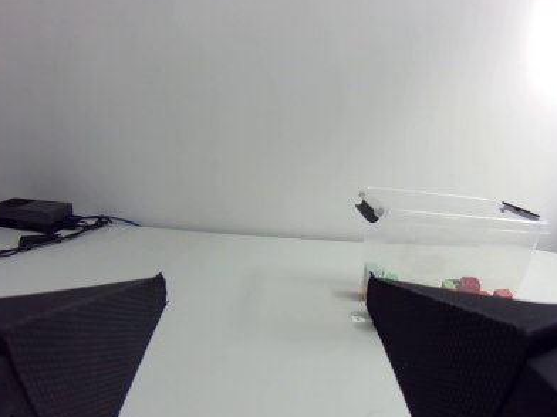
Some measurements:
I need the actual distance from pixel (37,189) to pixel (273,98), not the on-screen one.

744 millimeters

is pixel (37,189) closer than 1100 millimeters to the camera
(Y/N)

Y

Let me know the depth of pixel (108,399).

60 millimeters

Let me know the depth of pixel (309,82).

735 millimeters

